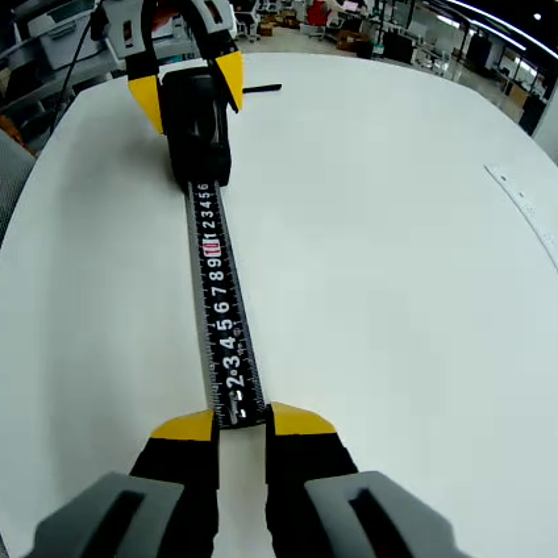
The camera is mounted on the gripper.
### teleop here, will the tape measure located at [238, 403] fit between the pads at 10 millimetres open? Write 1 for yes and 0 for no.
0

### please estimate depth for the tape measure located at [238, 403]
11.9 centimetres

